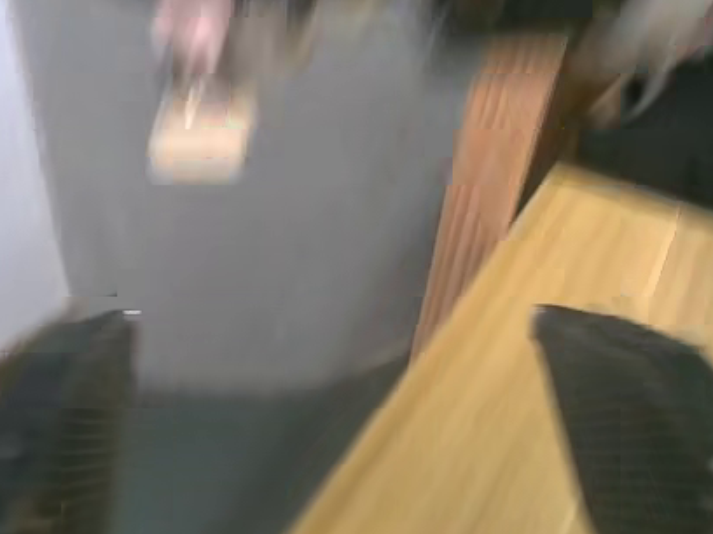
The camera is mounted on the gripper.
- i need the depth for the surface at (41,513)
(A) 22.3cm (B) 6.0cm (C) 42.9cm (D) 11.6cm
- (B) 6.0cm
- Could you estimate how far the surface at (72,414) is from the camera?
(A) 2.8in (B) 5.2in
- (A) 2.8in
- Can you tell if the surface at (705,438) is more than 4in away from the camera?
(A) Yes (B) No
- (B) No
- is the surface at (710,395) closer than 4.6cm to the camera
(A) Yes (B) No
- (B) No
